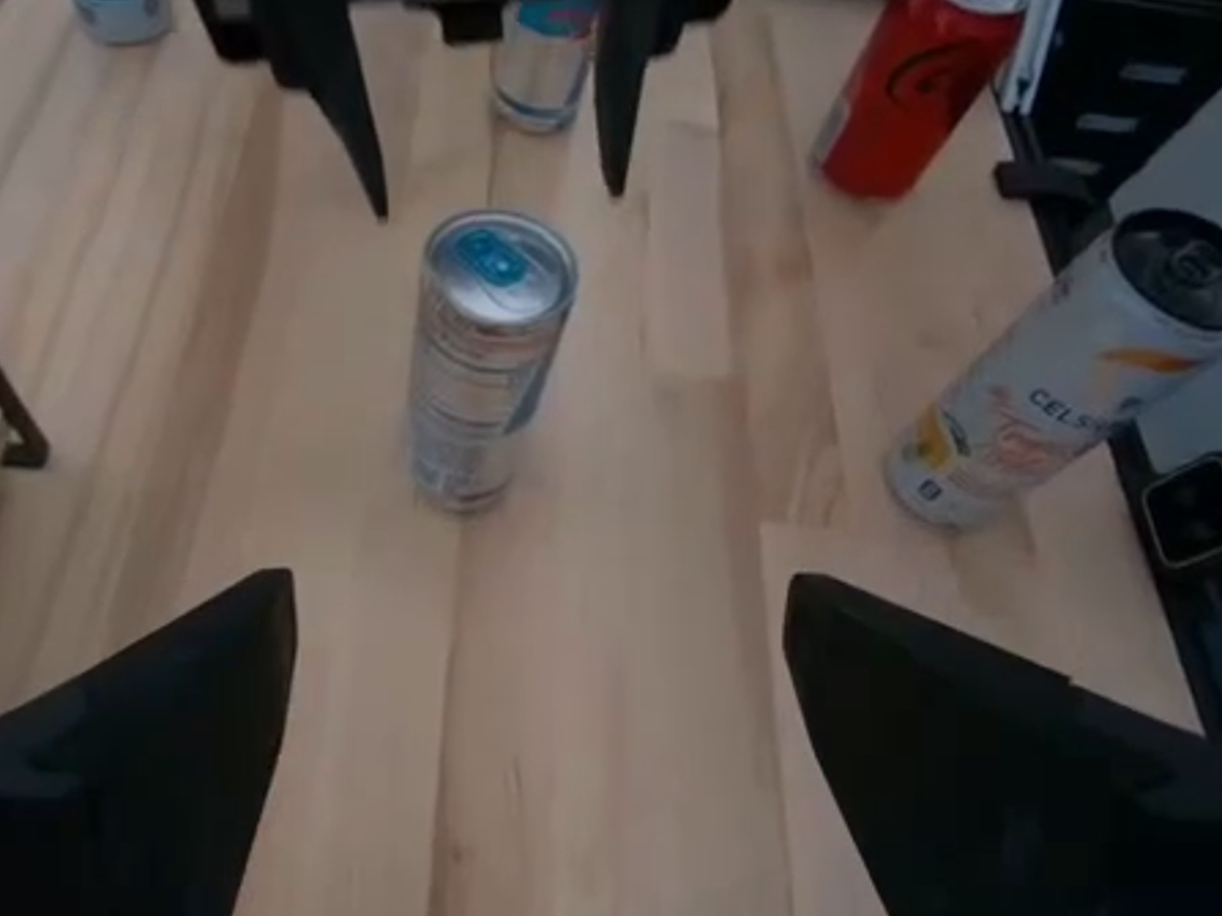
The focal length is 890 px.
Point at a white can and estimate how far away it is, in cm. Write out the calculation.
Pixel: (107, 6)
Edges: (77, 5), (170, 5)
Span in pixels = 170 - 77 = 93 px
Physical span ≈ 5.1 cm
Distance from the camera = focal length × physical span / span in pixels = 890 × 5.1 / 93 = 48.8 cm
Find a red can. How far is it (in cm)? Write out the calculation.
Pixel: (941, 45)
Edges: (868, 44), (971, 101)
Span in pixels = √((971 - 868)² + (101 - 44)²) = 118 px
Physical span ≈ 6.3 cm
Distance from the camera = focal length × physical span / span in pixels = 890 × 6.3 / 118 = 47.5 cm
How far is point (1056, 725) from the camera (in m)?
0.068
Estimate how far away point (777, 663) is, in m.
0.384
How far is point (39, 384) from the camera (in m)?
0.408
